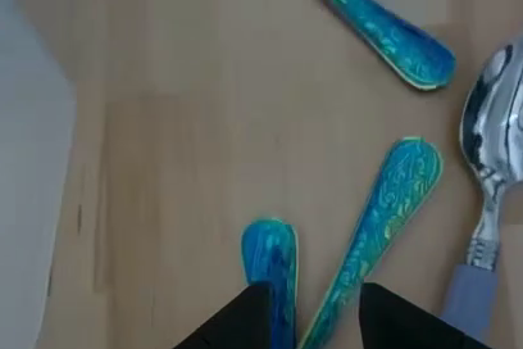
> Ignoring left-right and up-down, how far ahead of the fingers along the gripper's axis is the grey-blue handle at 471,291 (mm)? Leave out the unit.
23
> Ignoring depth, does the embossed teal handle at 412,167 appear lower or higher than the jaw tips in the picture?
higher
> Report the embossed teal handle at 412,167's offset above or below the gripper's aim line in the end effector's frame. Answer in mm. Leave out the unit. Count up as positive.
28
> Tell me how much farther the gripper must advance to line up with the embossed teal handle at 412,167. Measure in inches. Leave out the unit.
1.9
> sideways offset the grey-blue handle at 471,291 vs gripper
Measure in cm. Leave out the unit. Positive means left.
-5.0
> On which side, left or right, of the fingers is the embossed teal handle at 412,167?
right
